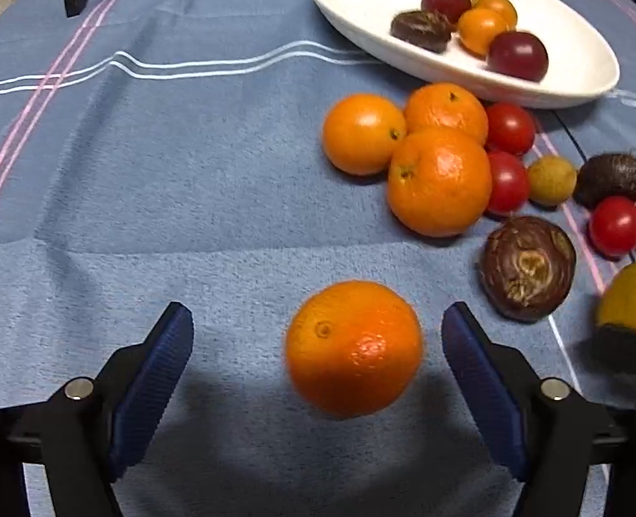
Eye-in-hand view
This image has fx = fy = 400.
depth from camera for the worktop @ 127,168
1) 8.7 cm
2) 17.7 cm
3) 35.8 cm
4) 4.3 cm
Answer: 2) 17.7 cm
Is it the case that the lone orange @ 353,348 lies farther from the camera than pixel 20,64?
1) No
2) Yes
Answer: 1) No
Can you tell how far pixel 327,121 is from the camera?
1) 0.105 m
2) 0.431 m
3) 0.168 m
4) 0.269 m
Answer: 3) 0.168 m
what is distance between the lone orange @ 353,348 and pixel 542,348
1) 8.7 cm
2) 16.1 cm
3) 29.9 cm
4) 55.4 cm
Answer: 1) 8.7 cm
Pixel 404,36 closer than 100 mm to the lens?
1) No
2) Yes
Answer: 1) No
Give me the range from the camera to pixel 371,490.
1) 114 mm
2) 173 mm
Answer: 1) 114 mm
